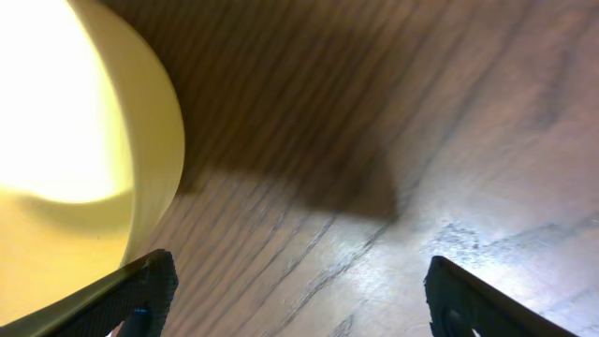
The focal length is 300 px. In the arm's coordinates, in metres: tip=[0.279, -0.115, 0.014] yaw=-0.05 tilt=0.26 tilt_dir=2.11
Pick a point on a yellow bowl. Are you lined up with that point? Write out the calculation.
Yellow bowl: pixel (92, 125)
Where the gripper would land: (306, 239)
Gap right in the image ≈ -0.085 m
Gap up in the image ≈ 0.044 m
Image right, in the arm's axes = (cos(yaw), sin(yaw)) = (cos(-0.05), sin(-0.05)) = (0.999, -0.050)
Image up, in the arm's axes = (-sin(yaw), cos(yaw)) = (0.050, 0.999)
Move = gap right * image right + gap up * image up = -0.085 * (0.999, -0.050) + 0.044 * (0.050, 0.999) = (-0.083, 0.048) m
New position = tip + move = (0.279, -0.115) + (-0.083, 0.048) = (0.196, -0.067) m
Distance to move = sqrt((-0.083)^2 + 0.048^2) = 0.096 m
Lined up (within 0.02 m)? 0.096 >= 0.02, so no
